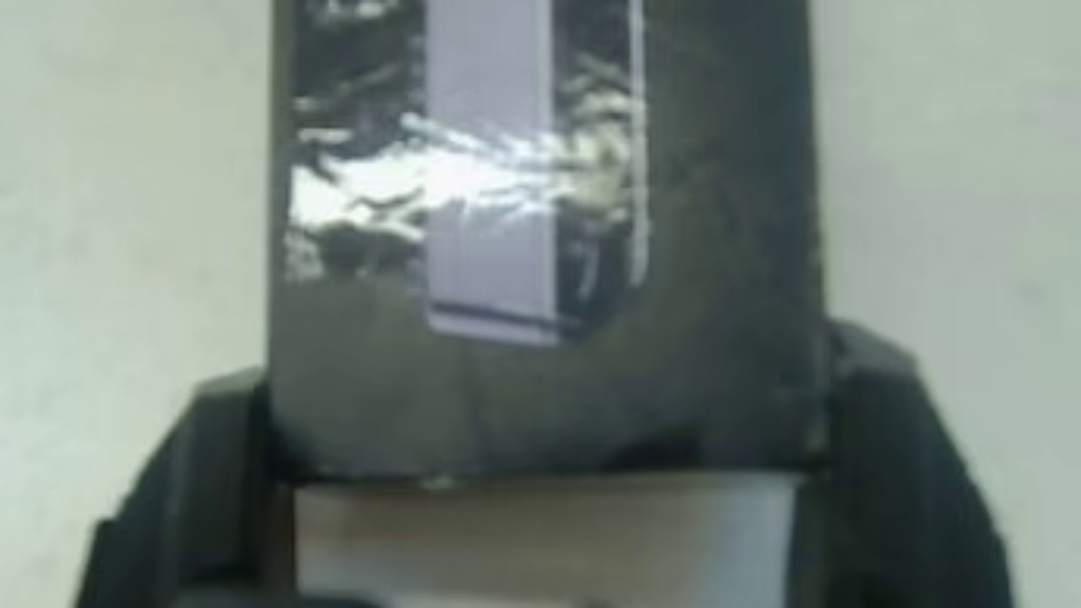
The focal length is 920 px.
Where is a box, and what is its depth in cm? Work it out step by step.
Position in the image: (549, 264)
Endpoints: (277, 84), (809, 84)
Size in pixels = 809 − 277 = 532 px
Physical size ≈ 5.5 cm
Distance = focal length × physical size ÷ size in pixels = 920 × 5.5 ÷ 532 = 9.5 cm
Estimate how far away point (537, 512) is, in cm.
12.7
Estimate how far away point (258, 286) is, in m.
0.132
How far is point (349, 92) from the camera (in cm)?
9.7
